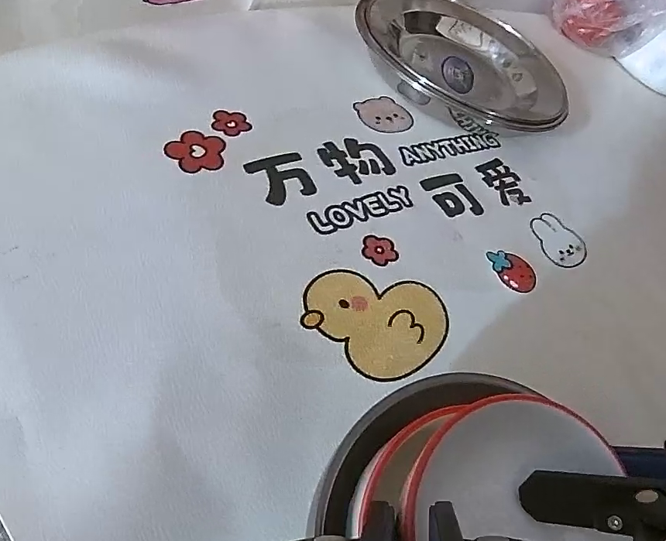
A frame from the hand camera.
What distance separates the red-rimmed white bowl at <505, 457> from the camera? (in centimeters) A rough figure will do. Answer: Maybe 16 cm.
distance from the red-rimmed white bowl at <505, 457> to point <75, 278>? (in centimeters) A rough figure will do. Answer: ~19 cm
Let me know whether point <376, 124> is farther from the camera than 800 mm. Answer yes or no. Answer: no
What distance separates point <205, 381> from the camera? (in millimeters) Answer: About 224 mm.
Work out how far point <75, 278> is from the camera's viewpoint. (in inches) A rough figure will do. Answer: Looks like 9 in.
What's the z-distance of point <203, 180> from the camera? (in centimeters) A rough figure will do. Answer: Roughly 28 cm from the viewpoint.
